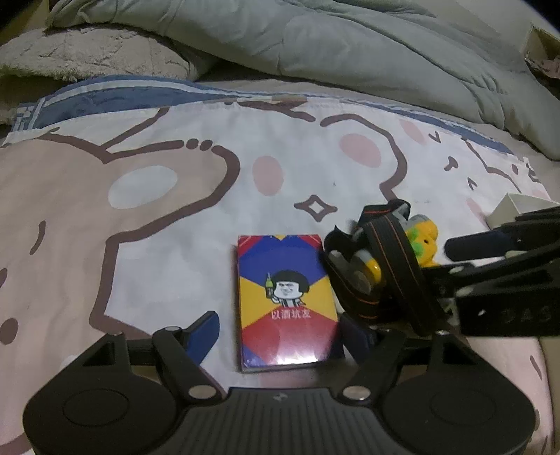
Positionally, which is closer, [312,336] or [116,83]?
[312,336]

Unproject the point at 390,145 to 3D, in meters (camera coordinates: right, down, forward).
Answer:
(0.122, -0.122, 0.253)

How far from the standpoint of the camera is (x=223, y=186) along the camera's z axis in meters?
0.207

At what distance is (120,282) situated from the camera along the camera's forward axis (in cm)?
15.2

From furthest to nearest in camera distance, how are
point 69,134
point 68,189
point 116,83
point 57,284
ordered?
1. point 116,83
2. point 69,134
3. point 68,189
4. point 57,284

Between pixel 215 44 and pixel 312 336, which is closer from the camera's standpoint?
pixel 312 336

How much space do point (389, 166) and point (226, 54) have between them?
0.317 metres

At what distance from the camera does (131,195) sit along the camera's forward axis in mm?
189

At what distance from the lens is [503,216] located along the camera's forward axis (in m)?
0.217

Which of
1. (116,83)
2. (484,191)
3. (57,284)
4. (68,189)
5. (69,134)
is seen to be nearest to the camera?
(57,284)

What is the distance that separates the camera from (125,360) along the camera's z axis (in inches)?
2.72

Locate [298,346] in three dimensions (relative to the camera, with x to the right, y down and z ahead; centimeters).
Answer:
(1.0, 5.0, 14.0)

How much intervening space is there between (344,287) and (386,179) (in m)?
0.137

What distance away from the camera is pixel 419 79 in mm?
383

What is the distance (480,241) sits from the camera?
0.138 meters

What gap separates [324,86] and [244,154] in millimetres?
296

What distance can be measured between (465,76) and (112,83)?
0.713 meters

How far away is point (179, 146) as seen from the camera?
0.727 feet

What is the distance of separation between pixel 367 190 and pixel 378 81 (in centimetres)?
32.6

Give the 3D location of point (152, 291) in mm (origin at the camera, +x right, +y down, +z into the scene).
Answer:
(-82, 22, 154)

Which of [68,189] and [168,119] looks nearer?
[68,189]

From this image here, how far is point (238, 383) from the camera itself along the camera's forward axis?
133 mm

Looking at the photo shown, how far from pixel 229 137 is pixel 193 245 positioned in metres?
0.122
